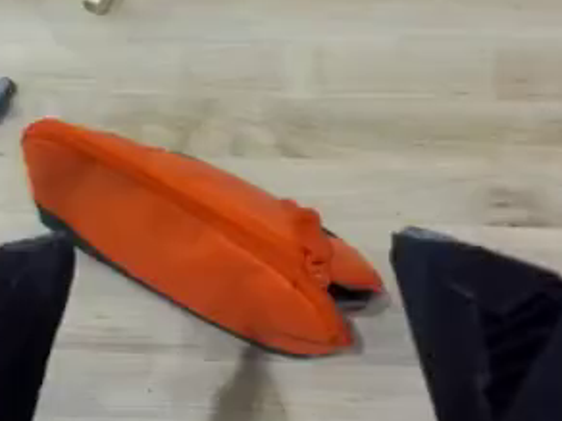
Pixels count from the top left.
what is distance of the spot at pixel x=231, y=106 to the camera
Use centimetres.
50 centimetres
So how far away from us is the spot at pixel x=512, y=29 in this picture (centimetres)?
51 centimetres
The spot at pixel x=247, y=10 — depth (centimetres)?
52 centimetres
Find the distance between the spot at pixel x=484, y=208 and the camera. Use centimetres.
47 centimetres
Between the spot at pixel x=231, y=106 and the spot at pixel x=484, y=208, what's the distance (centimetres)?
18 centimetres
